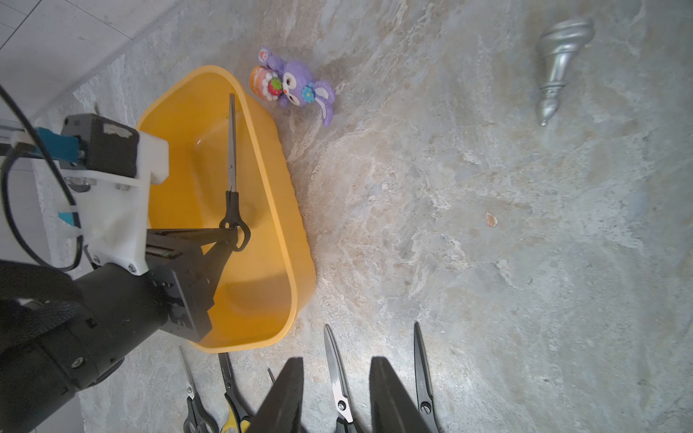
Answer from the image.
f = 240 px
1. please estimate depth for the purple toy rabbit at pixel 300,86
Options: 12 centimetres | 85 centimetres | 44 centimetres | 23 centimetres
23 centimetres
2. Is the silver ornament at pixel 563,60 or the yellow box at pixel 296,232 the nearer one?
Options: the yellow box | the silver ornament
the silver ornament
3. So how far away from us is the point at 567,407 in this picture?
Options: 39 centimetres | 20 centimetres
20 centimetres
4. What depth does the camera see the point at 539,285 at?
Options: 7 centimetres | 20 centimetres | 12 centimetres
20 centimetres
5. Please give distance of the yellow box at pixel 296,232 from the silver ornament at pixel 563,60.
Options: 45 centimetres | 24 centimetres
24 centimetres
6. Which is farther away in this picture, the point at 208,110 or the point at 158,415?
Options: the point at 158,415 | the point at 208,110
the point at 158,415
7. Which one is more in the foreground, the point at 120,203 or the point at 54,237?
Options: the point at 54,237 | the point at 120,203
the point at 120,203
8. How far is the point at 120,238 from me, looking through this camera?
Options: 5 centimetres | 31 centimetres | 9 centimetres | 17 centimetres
17 centimetres
